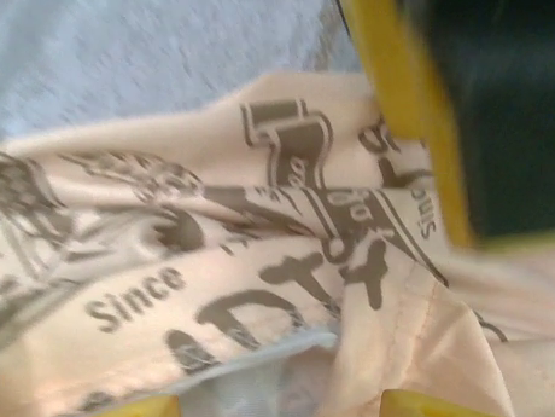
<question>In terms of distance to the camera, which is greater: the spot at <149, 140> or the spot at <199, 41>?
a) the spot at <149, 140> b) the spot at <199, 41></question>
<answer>b) the spot at <199, 41></answer>
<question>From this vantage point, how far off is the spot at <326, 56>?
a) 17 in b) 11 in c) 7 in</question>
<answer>c) 7 in</answer>
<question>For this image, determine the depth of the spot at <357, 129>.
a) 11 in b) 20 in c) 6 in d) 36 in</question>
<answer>c) 6 in</answer>
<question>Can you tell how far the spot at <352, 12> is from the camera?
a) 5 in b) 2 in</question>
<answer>a) 5 in</answer>
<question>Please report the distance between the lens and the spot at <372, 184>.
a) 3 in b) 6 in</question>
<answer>b) 6 in</answer>
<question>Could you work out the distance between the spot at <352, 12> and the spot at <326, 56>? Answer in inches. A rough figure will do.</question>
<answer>3 in</answer>
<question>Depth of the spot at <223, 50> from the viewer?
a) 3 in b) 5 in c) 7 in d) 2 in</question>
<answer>c) 7 in</answer>
